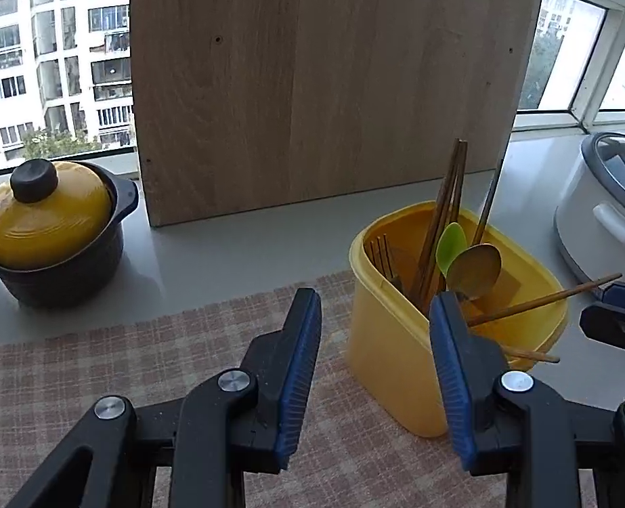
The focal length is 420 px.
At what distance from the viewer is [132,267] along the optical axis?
421 mm

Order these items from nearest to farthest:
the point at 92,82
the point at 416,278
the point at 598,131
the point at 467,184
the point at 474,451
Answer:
the point at 474,451 < the point at 416,278 < the point at 92,82 < the point at 467,184 < the point at 598,131

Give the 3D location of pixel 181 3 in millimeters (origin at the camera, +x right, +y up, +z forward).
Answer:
(-133, 229, 329)

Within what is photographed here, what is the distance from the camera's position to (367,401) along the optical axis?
0.342 meters

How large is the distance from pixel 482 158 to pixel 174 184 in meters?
0.467

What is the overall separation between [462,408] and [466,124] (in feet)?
1.849

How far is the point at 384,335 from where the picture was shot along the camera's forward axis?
10.70 inches

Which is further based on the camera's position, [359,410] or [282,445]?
[359,410]

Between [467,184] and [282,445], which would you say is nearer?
[282,445]

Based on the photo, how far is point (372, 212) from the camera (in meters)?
0.529

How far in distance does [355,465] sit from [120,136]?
1.595 ft

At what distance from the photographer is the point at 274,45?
391 mm

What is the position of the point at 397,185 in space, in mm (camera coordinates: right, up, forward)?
(121, 96, 579)

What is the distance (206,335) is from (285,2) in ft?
1.090

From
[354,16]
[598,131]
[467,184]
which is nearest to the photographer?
[354,16]

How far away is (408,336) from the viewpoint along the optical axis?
0.248 metres

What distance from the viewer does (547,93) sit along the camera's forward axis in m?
0.787

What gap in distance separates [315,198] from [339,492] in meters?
0.359

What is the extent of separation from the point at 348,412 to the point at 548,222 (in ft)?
1.404

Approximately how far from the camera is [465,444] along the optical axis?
0.240ft

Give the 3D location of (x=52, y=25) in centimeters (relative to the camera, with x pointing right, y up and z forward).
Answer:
(-32.7, 25.3, 37.5)

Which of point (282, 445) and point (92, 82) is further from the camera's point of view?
point (92, 82)

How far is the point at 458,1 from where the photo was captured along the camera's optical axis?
428 millimetres
